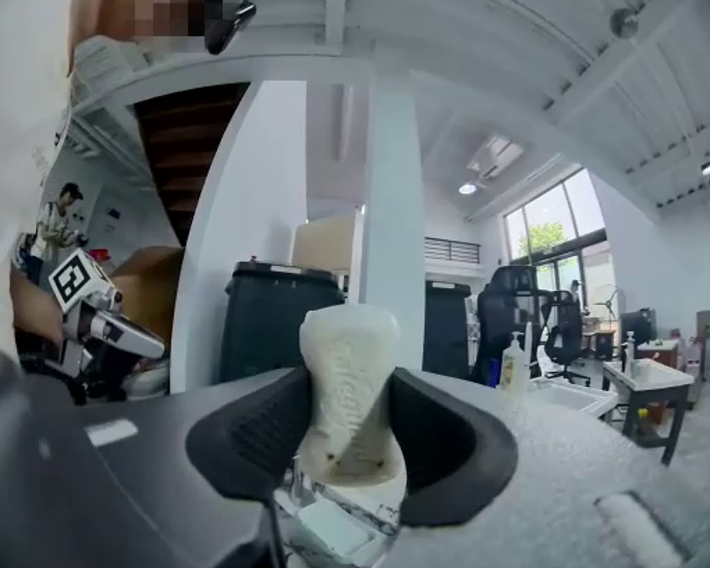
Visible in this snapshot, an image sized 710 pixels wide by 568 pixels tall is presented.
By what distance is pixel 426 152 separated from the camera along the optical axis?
4.62 meters

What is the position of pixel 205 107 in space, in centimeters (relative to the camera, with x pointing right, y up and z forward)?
(-126.1, 145.4, 117.9)

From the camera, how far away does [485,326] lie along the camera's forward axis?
1.10m

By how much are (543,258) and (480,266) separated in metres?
1.94

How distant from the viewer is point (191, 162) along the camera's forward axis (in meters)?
1.57

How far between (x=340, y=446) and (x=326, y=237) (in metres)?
2.28

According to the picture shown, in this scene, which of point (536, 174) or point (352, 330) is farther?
point (536, 174)

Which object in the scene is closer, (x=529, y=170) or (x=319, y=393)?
(x=319, y=393)

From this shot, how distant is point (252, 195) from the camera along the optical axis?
1325mm

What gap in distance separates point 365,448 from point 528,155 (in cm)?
631.3

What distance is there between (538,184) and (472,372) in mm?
5538

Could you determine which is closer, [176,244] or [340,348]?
[340,348]

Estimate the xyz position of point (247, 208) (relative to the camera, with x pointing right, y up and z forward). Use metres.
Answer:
(-0.735, 0.508, 1.275)

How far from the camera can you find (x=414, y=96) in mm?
830

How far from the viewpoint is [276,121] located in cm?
146.1

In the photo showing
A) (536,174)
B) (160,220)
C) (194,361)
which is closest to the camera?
(194,361)

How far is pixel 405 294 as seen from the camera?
688 mm

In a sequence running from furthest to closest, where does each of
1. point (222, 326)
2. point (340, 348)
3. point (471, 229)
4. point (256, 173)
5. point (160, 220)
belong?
point (471, 229), point (160, 220), point (256, 173), point (222, 326), point (340, 348)

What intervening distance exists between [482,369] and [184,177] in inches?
125.31

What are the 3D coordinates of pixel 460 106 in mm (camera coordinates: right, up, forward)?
(761, 1249, 1111)

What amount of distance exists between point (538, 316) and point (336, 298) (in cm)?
111.8

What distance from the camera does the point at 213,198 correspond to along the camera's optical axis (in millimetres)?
880

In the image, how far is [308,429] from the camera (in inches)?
3.77
